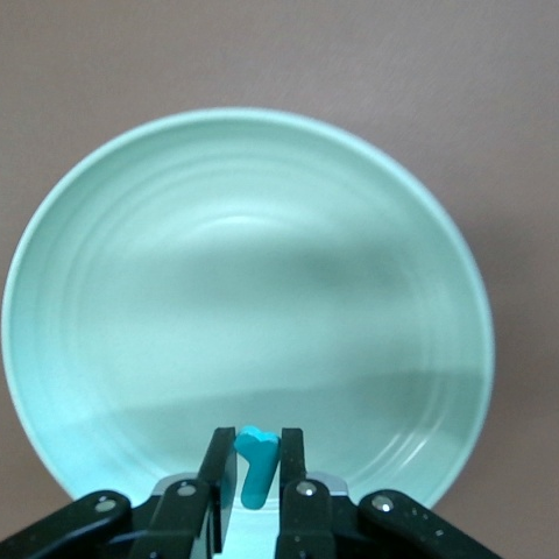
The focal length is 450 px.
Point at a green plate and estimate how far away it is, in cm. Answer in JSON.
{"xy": [236, 267], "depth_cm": 19.3}
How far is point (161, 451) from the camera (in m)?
0.215
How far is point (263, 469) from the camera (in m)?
0.147
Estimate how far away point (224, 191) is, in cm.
18.4
